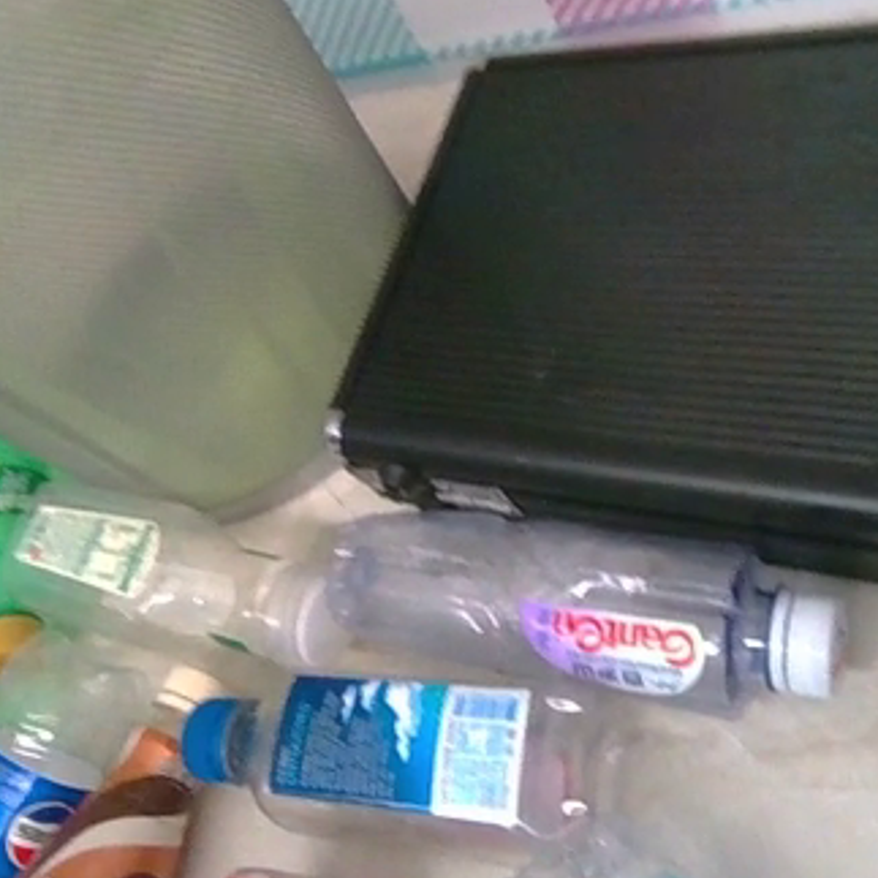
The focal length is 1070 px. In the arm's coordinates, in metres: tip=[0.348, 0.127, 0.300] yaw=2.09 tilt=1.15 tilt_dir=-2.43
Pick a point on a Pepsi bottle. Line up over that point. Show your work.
Pepsi bottle: at (4, 819)
Going straight down, the gripper lands: below the picture
Error right in the picture ≈ -0.289 m
Error up in the picture ≈ 0.073 m
Picture right, in the arm's axes = (cos(yaw), sin(yaw)) = (cos(2.09), sin(2.09)) = (-0.496, 0.868)
Picture up, in the arm's axes = (-sin(yaw), cos(yaw)) = (-0.868, -0.496)
Move = error right × picture right + error up × picture up = -0.289 × (-0.496, 0.868) + 0.073 × (-0.868, -0.496) = (0.080, -0.287) m
Goal = tip + move = (0.348, 0.127) + (0.080, -0.287) = (0.428, -0.160) m
Length of the move = √(0.080² + (-0.287)²) = 0.298 m
Lined up to begin with (within 0.02 m)? 0.298 ≥ 0.02, so no
